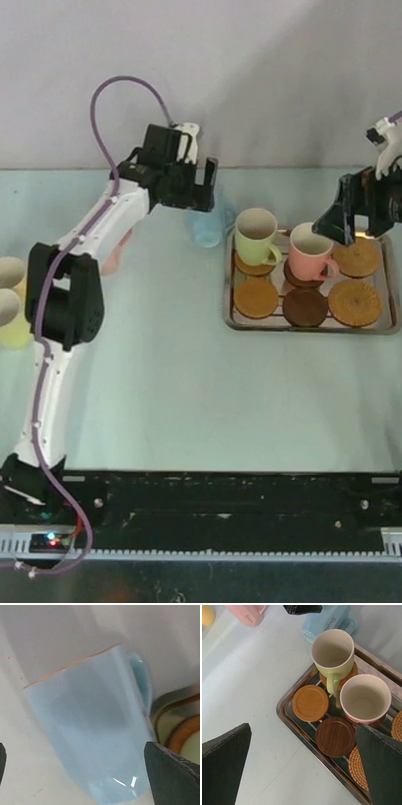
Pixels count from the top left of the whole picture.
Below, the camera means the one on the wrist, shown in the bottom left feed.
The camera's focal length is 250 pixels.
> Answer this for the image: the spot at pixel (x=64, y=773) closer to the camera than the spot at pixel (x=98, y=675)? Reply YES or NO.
NO
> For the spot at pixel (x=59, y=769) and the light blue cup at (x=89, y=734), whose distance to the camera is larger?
The spot at pixel (x=59, y=769)
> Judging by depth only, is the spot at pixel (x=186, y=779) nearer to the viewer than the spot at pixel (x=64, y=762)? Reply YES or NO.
YES
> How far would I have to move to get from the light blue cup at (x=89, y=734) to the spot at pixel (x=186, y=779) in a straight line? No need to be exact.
10 cm
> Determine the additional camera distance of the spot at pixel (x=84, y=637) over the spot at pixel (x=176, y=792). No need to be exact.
14 cm
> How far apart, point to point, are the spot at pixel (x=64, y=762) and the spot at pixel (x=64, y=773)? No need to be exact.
3 cm
